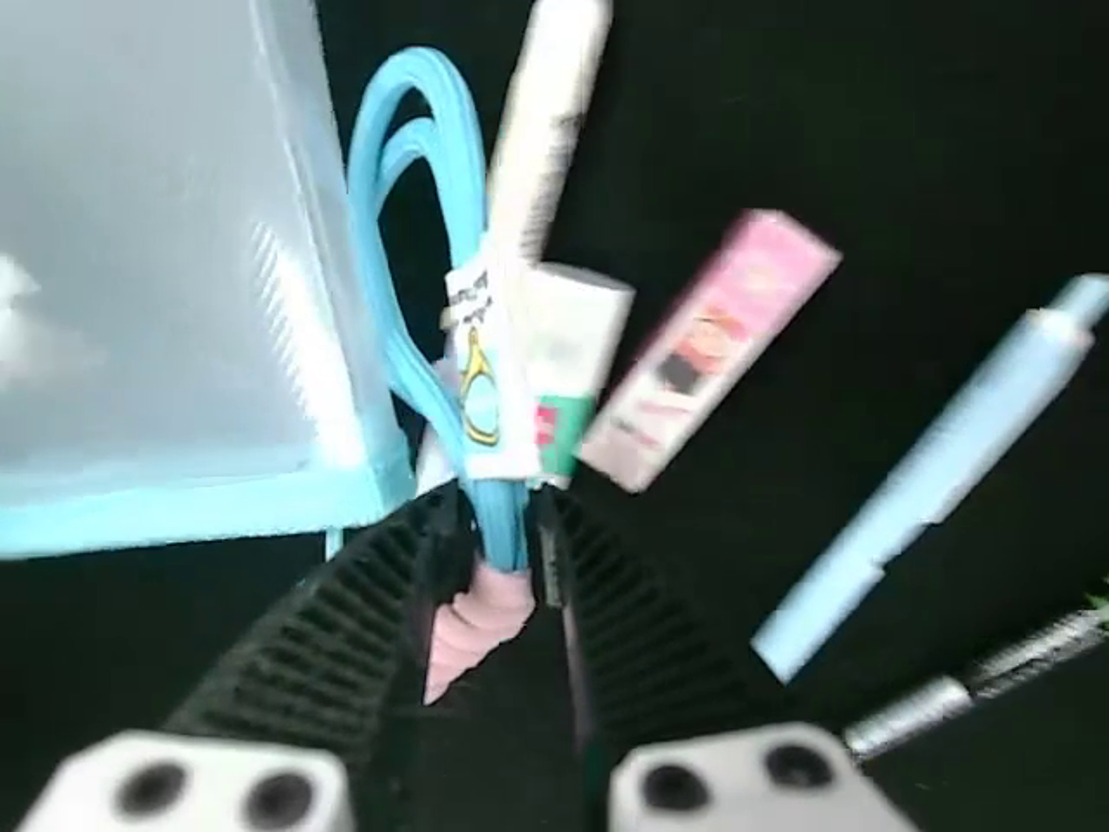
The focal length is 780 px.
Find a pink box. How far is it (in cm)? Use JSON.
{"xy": [711, 347], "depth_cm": 15.4}
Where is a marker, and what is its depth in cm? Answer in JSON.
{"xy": [971, 683], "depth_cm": 18.9}
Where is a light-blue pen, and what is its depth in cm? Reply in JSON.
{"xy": [936, 487], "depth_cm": 17.4}
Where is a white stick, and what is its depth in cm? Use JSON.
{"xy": [550, 104], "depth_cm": 15.2}
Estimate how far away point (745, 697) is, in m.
0.09
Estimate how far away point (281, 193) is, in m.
0.17
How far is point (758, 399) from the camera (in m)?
0.17
